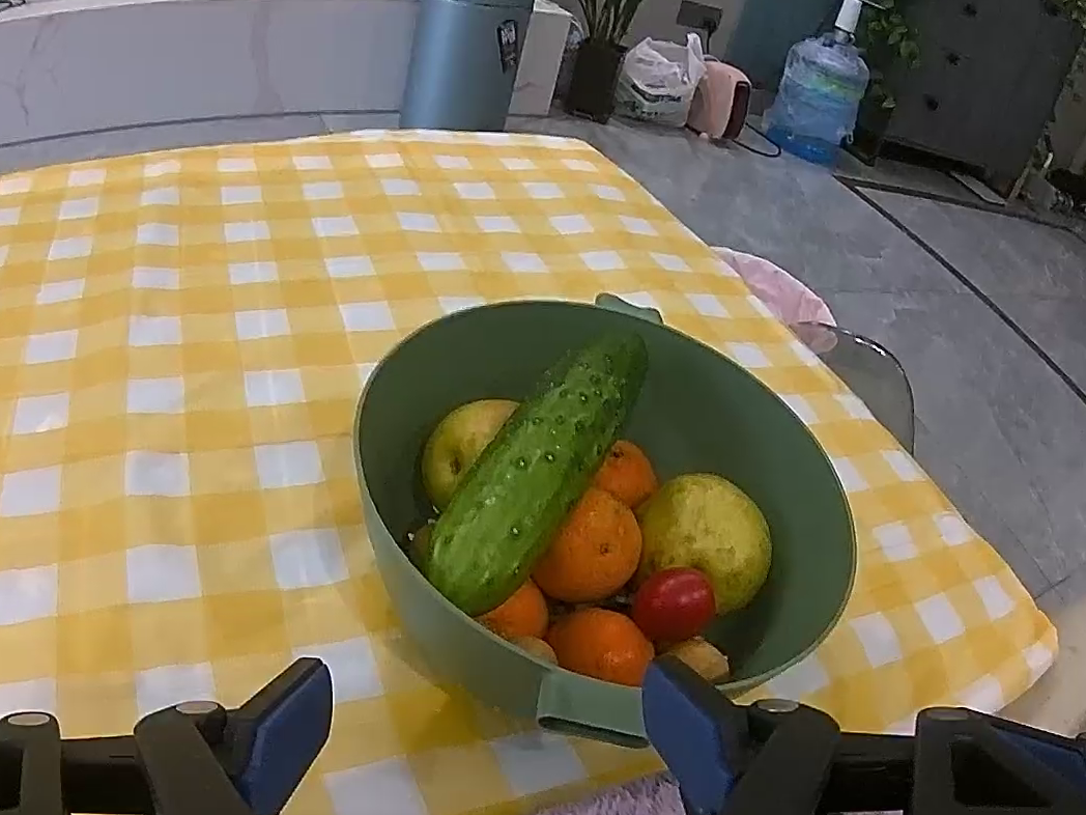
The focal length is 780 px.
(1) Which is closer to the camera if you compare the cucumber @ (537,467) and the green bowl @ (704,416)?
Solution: cucumber
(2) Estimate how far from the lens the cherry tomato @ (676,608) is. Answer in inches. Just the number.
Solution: 11
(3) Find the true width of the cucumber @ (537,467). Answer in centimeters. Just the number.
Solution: 3
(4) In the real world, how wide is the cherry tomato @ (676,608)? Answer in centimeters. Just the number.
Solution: 3
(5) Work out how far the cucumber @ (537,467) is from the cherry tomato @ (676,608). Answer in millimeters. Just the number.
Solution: 76
